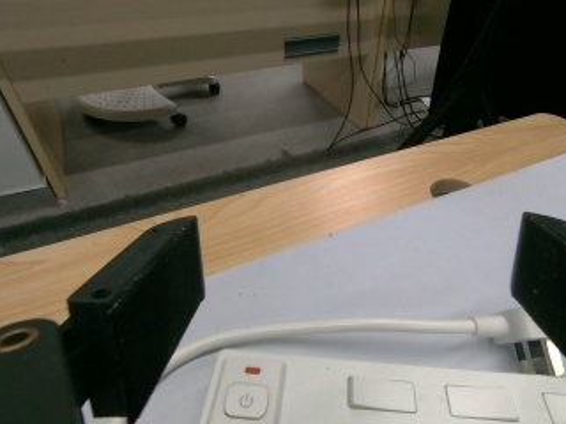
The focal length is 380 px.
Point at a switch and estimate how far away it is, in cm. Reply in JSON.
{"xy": [246, 403], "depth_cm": 16.1}
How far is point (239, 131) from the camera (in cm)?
163.9
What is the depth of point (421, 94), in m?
1.81
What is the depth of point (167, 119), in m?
1.68
